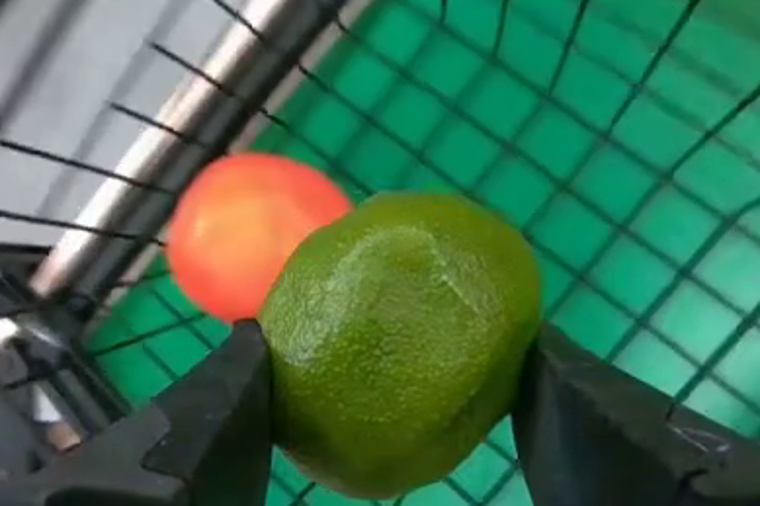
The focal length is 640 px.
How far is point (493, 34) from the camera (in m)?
0.269
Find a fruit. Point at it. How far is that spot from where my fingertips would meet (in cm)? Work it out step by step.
Where the fingertips would meet: at (394, 349), depth ≈ 11.0 cm
Fruit: at (401, 303), depth ≈ 9.1 cm
Forward = object depth - fingertip depth = 9.1 - 11.0 = -1.9 cm
Right of the fingertips ≈ -0.1 cm
Down from the fingertips ≈ -1.0 cm
Total distance = √(forward² + right² + down²) = √((-1.9)² + (-0.1)² + (-1.0)²) = 2.1 cm
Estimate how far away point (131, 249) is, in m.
0.309
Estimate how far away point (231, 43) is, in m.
0.288
